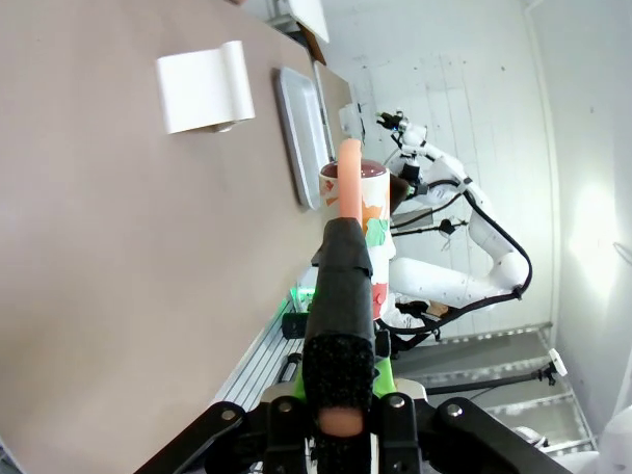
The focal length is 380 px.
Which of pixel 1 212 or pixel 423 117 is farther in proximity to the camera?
pixel 423 117

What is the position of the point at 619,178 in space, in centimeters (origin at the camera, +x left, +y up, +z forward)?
(-222.9, 43.2, 211.6)

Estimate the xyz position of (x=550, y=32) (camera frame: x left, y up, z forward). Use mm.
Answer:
(-2183, 1905, 2666)

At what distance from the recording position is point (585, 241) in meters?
2.783

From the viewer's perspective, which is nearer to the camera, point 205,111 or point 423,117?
point 205,111

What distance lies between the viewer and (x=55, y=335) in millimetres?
251

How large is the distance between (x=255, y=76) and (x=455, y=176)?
71.9 cm

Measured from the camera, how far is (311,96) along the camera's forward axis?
1.082m

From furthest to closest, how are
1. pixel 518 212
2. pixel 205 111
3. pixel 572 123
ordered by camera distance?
1. pixel 518 212
2. pixel 572 123
3. pixel 205 111

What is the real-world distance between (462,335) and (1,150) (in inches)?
178.90

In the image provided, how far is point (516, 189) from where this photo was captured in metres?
3.537

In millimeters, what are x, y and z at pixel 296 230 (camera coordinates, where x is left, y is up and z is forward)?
(44, 15, 859)

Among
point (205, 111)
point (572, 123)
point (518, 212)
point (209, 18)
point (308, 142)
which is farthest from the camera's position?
point (518, 212)

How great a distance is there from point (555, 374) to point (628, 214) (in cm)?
225.8

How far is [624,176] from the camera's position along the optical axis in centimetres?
203.2

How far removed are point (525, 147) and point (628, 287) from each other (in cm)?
185.1

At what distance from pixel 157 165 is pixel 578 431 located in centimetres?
355.4

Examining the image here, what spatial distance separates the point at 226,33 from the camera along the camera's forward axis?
60.7cm

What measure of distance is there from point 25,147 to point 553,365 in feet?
3.043

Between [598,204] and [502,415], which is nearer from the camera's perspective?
[598,204]

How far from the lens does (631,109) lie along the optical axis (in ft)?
5.865

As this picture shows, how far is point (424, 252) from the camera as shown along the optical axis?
12.614 ft

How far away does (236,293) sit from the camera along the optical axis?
21.96 inches
